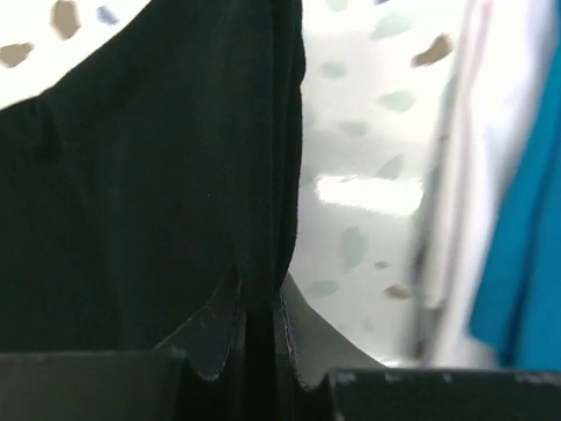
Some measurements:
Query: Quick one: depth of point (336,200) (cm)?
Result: 22.0 cm
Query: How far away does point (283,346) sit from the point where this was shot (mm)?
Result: 83 mm
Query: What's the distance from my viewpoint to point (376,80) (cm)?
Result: 21.7 cm
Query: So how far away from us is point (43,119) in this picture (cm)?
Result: 21.8 cm
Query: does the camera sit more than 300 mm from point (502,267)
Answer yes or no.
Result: no
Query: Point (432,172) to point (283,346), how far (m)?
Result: 0.159 m
